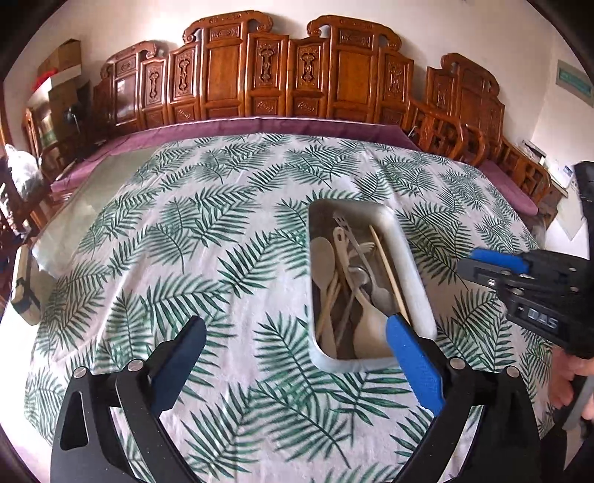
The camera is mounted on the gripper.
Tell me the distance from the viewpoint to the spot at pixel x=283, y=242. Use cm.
31.7 cm or so.
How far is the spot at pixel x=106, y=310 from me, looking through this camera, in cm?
Roughly 22.3 cm from the viewpoint.
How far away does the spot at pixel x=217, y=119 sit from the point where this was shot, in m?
The camera is 1.061 m from the spot at pixel x=217, y=119.
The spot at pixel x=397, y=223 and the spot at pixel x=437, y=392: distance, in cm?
It comes to 24.8 cm.
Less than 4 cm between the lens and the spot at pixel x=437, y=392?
No
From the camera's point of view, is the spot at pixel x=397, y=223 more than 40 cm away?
No
